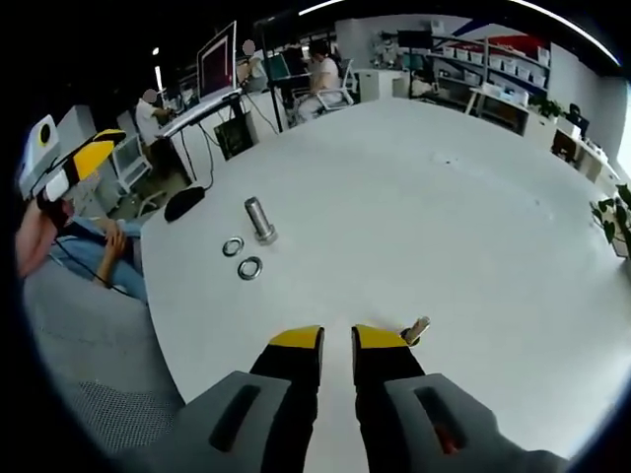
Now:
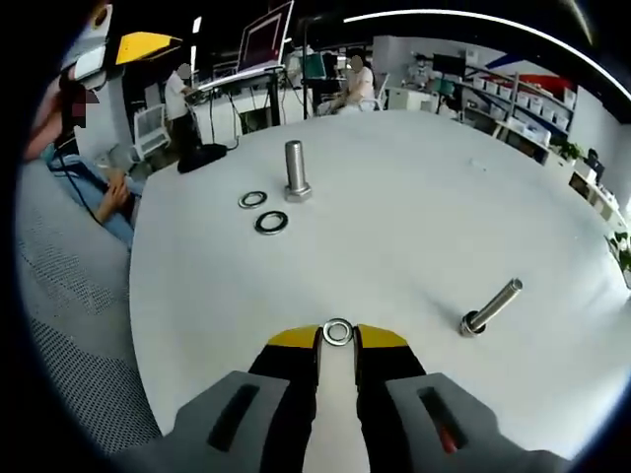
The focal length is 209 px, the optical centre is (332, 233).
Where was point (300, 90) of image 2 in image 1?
[268, 93]
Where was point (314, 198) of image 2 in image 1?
[281, 238]
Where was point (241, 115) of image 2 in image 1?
[214, 131]
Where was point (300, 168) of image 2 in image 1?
[262, 218]
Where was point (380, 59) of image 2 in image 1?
[345, 43]
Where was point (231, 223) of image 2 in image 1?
[217, 272]
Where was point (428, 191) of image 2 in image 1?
[382, 209]
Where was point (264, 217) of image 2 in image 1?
[243, 263]
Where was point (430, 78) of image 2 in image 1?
[398, 54]
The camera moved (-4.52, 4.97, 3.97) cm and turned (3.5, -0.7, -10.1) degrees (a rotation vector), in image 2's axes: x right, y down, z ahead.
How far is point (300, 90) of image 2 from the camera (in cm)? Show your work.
In image 1: (268, 93)
Lens distortion: too large to triangulate
Estimated depth ≈ 169.7 cm
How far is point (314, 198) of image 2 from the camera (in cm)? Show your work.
In image 1: (281, 238)
Lens distortion: small
With the camera's turn undone = (281, 238) rotated by (-3.5, 0.7, 10.1) degrees = (282, 242)
Parallax in y = 242 - 198 = 44 px
Pixels from centre = 242 - 233 = 9 px
Depth = (focal length · move down - pixels from centre · move ahead) / parallax = (209 · 4.97 - 9 · 3.97) / 44 = (1038.73 - 35.73) / 44 = 1003 / 44 = 22.8 cm
